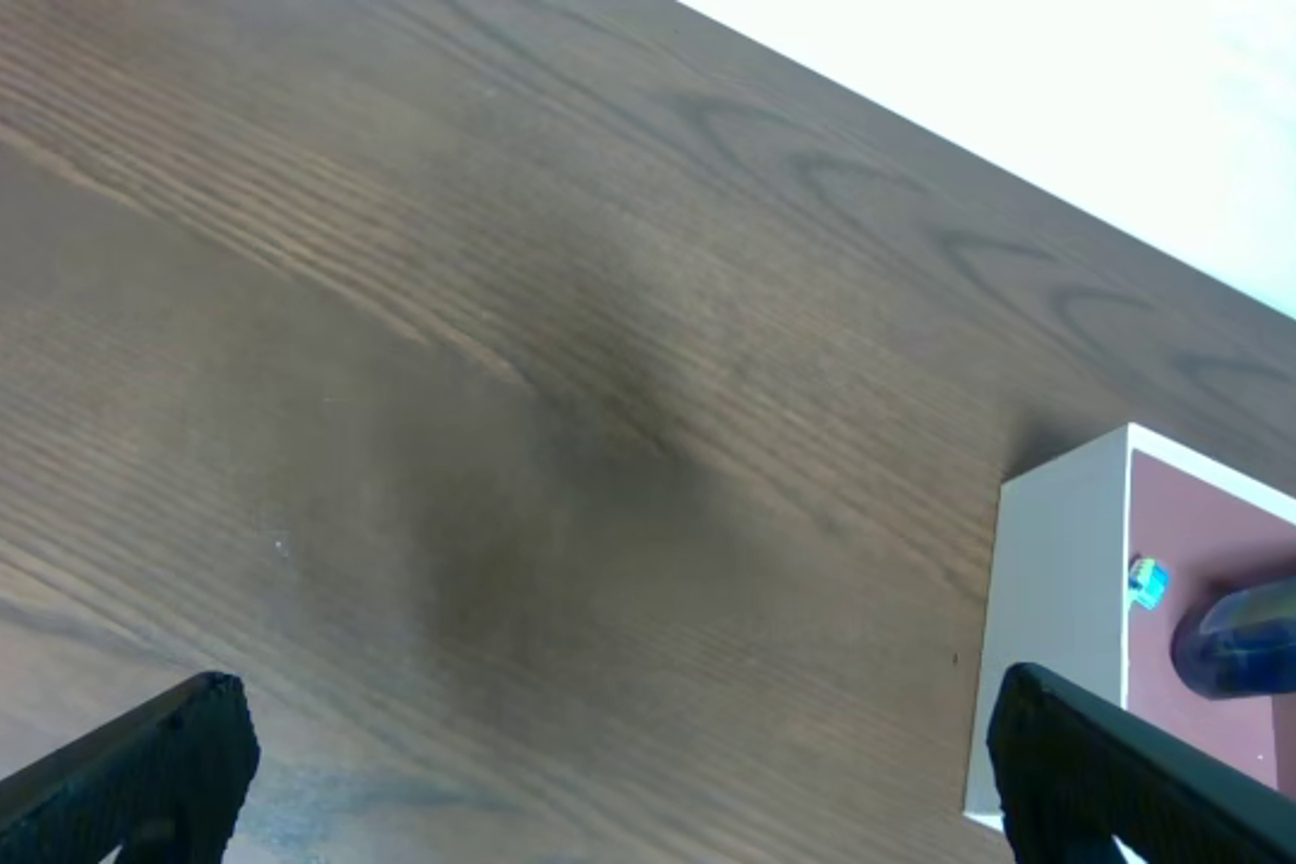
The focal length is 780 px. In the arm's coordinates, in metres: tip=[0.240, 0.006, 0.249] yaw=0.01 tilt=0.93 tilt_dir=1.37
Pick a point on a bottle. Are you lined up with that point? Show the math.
Bottle: pixel (1278, 639)
Spot straight below the gripper: (426, 774)
Gap right in the image: about 0.387 m
Gap up in the image: about 0.062 m
Image right, in the arm's axes = (cos(yaw), sin(yaw)) = (cos(0.01), sin(0.01)) = (1.000, 0.010)
Image up, in the arm's axes = (-sin(yaw), cos(yaw)) = (-0.010, 1.000)
Move = gap right * image right + gap up * image up = 0.387 * (1.000, 0.010) + 0.062 * (-0.010, 1.000) = (0.386, 0.066) m
Goal = tip + move = (0.240, 0.006) + (0.386, 0.066) = (0.626, 0.072) m
Length of the move = sqrt(0.386^2 + 0.066^2) = 0.392 m
Lined up (within 0.02 m)? 0.392 >= 0.02, so no
